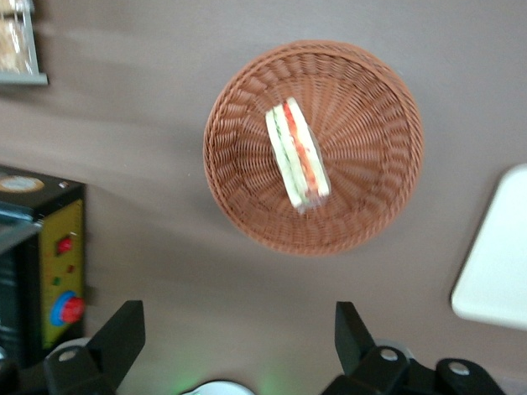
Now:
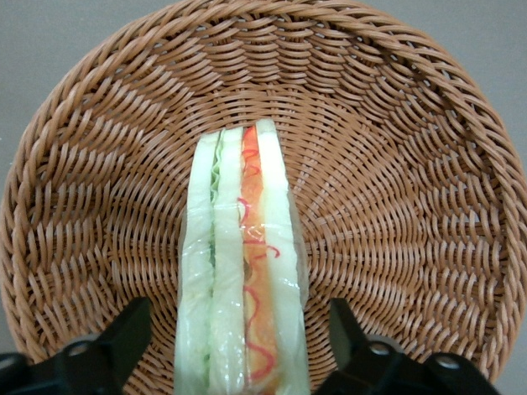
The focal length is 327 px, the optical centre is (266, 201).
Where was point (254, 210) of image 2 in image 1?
[296, 137]
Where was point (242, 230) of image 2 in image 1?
[294, 146]
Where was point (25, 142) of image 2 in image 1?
[206, 139]
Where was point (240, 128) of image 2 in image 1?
[280, 104]
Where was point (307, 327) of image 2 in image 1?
[337, 181]
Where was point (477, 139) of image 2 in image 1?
[379, 78]
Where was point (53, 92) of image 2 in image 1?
[209, 118]
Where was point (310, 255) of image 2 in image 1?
[328, 149]
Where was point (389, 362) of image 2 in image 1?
on the gripper
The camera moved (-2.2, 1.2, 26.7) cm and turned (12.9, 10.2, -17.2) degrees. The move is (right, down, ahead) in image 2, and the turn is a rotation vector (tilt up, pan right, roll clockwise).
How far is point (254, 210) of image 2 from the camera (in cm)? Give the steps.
Same point in image 1: (296, 137)
Lens distortion: small
With the camera's turn undone = (296, 137) rotated by (-12.9, -10.2, 17.2) degrees = (245, 213)
Parallax in x = 245 - 254 = -9 px, too small to triangulate
Depth ~ 14.4 cm
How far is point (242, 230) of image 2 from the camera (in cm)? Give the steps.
Same point in image 1: (294, 146)
Lens distortion: small
With the camera's turn undone = (294, 146) rotated by (-12.9, -10.2, 17.2) degrees = (240, 221)
Parallax in y = 221 - 230 = -9 px, too small to triangulate
Depth ~ 13.8 cm
